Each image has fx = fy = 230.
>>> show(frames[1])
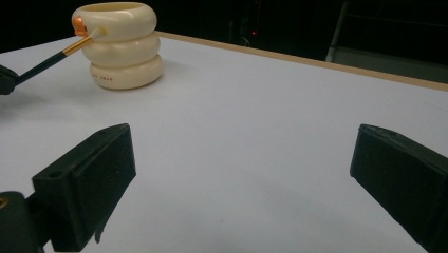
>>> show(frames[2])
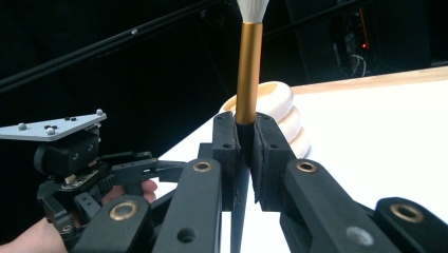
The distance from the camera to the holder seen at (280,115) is 263 millimetres.
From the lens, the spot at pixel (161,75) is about 1125 millimetres away.
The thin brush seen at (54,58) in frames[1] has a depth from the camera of 256 millimetres.
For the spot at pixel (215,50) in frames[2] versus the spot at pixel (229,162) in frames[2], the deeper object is the spot at pixel (215,50) in frames[2].
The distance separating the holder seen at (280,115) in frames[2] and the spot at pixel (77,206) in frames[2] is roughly 219 millimetres.
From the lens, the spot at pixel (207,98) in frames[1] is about 299 millimetres away.
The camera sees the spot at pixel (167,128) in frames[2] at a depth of 1154 millimetres.
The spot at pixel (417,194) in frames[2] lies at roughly 190 millimetres from the camera.
